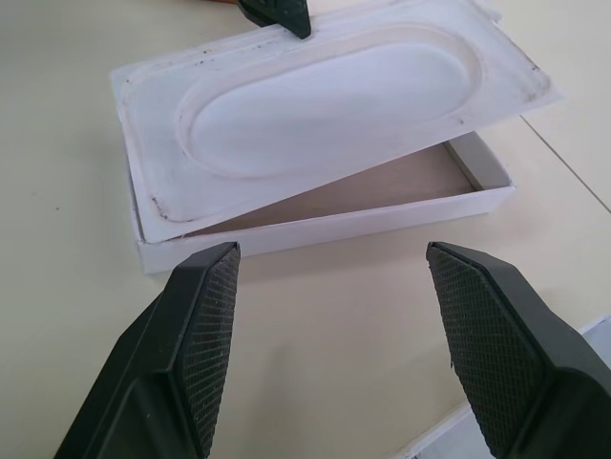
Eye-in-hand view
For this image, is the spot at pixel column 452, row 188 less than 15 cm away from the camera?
No.
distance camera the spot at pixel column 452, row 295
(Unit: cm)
8.8 cm.
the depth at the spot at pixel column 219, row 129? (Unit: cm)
15.6 cm.
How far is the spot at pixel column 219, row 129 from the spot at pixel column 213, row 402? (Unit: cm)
11.3 cm.
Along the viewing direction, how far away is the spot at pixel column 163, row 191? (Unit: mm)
135 mm.
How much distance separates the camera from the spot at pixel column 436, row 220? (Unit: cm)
18.9 cm.
